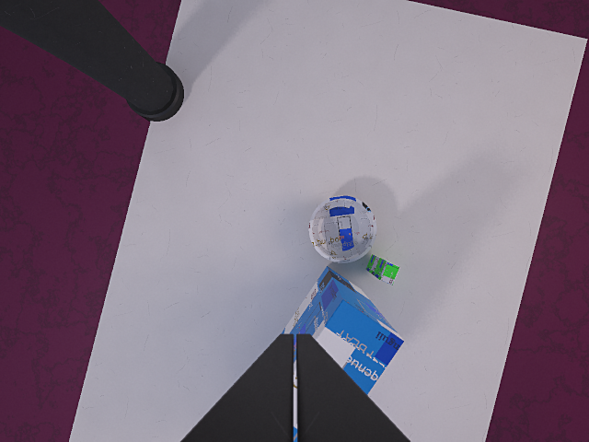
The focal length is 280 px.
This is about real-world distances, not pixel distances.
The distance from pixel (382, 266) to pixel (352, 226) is 92 millimeters.
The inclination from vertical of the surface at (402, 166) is 90 degrees.
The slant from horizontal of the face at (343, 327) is 0 degrees.
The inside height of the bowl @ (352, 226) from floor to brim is 33 millimeters.
